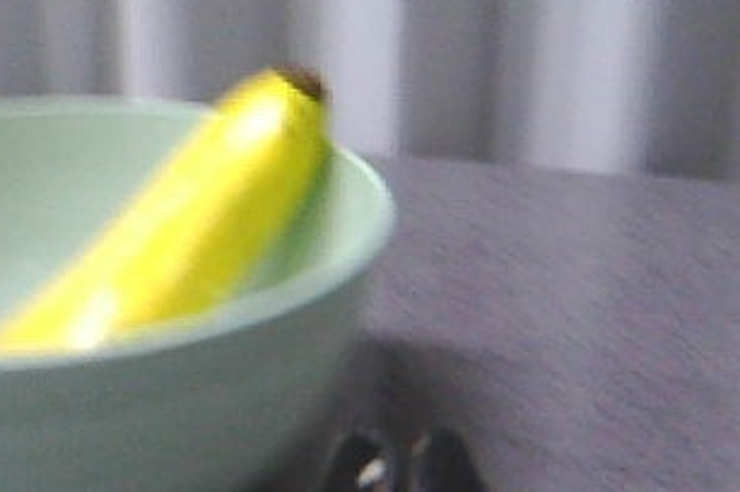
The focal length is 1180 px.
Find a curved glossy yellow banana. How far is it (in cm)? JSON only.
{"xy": [181, 225], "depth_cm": 36.0}
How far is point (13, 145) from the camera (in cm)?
41.2
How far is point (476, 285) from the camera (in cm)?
51.3
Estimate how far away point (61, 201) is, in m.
0.42
